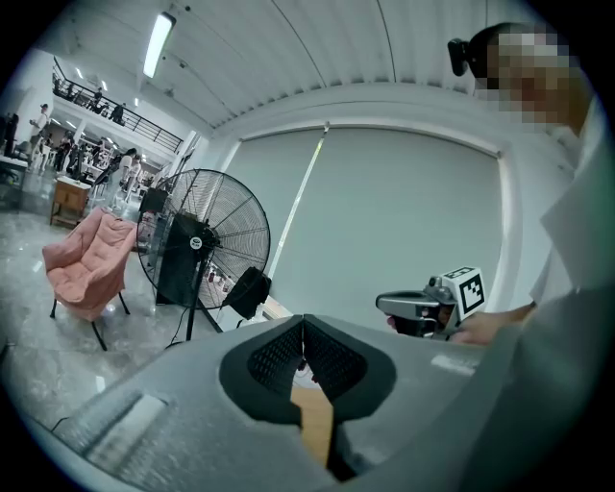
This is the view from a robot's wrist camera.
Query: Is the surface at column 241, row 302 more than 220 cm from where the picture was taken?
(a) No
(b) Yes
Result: a
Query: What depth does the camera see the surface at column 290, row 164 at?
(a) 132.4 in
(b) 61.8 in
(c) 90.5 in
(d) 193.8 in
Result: b
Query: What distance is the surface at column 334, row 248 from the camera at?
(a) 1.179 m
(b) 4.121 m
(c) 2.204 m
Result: a
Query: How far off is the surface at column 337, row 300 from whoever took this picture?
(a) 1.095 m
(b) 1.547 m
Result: a
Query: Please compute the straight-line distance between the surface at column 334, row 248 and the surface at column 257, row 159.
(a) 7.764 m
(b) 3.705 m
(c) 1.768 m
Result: c
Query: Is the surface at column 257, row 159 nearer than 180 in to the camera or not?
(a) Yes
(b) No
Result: a
